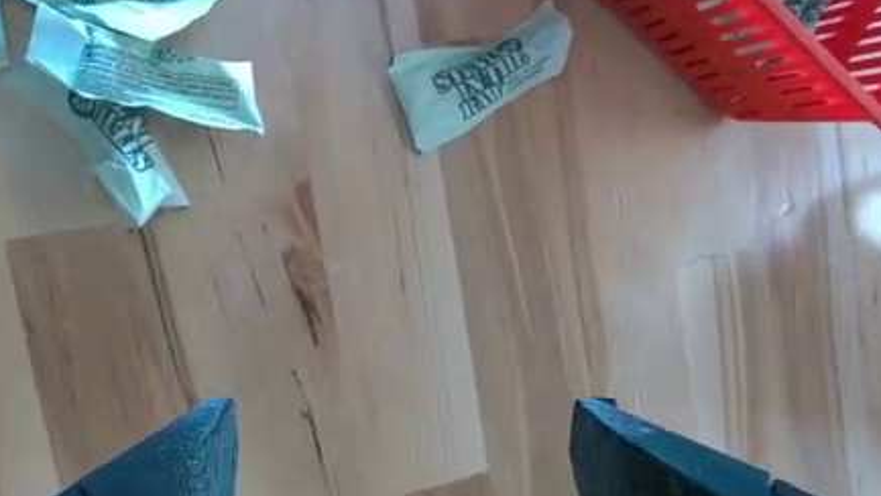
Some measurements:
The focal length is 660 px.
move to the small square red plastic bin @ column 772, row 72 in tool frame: right by 12.1 cm / up by 5.4 cm / forward by 12.3 cm
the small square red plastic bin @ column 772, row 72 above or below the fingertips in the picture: above
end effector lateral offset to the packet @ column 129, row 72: left by 6.9 cm
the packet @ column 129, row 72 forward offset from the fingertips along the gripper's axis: 8.7 cm
